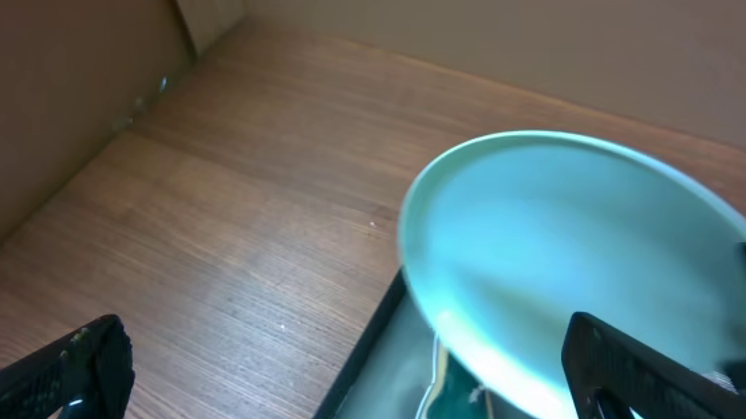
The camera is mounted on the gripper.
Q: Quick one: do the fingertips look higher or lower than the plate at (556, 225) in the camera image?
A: Lower.
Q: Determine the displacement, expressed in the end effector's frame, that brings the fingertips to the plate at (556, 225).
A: 0.110 m right, 0.047 m down and 0.124 m forward.
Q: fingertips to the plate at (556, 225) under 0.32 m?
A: Yes.
